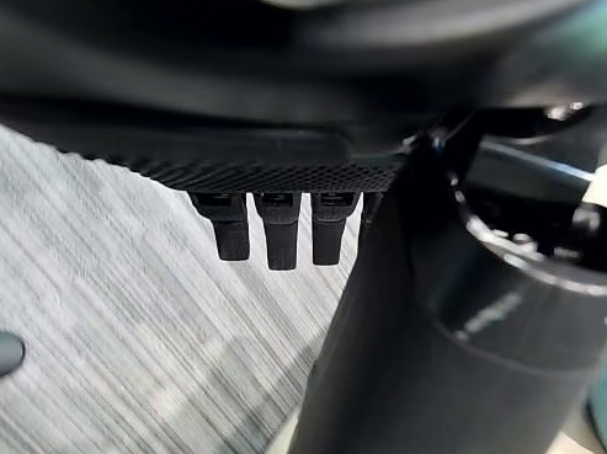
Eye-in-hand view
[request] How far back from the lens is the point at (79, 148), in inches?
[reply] 2.7 in
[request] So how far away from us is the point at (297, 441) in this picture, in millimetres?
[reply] 89 mm
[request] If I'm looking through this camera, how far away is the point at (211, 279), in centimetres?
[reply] 67.2 cm
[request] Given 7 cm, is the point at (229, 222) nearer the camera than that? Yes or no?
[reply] no
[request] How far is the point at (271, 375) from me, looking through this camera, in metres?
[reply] 0.722 m
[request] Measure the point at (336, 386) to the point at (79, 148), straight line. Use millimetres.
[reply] 65 mm
